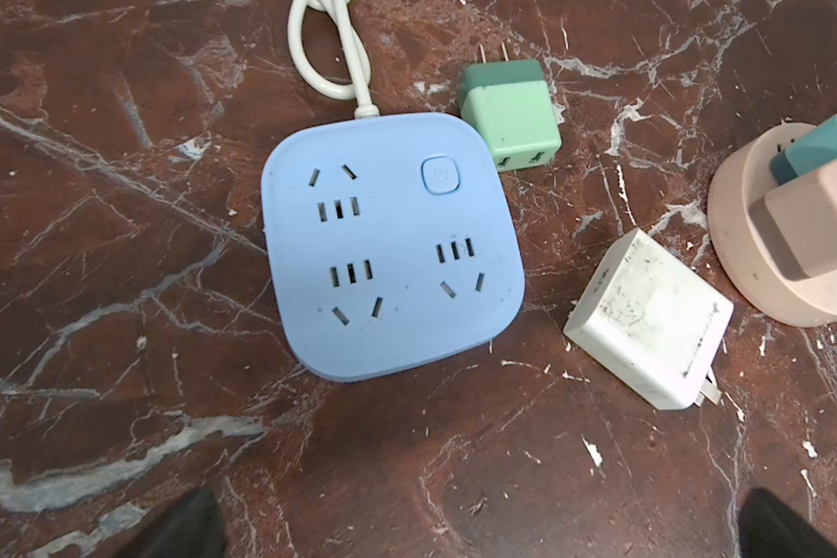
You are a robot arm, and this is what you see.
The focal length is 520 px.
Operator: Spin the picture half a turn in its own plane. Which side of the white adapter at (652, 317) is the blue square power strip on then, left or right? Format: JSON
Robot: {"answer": "right"}
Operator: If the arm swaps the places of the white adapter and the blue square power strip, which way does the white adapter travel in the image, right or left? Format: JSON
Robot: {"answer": "left"}
